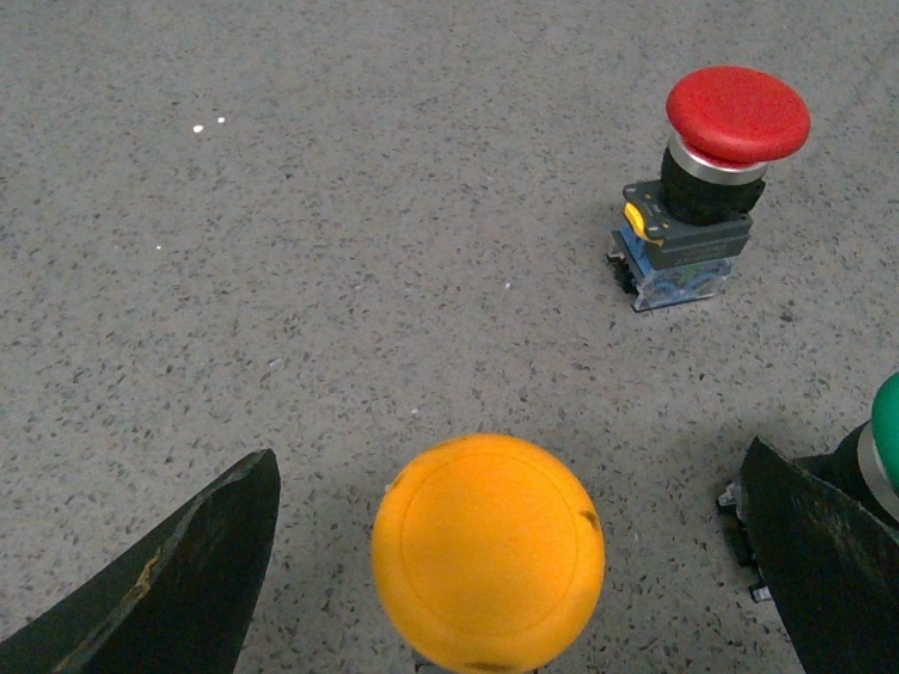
**Question:** find the forward offset of the red-capped button at [735, 113] from the fingertips along the gripper's axis
Measure in cm. A rough figure will do. Return JSON.
**Answer:** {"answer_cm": 8}

**Question:** left or right to line up w/ the green button at [885, 410]? Return JSON.
**Answer:** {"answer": "right"}

**Question:** Could you tell me the side and height adjustment to line the gripper up with the red-capped button at [735, 113] in cm? A rough figure will do. Return JSON. Positive means right and up.
**Answer:** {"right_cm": 7, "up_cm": 5}

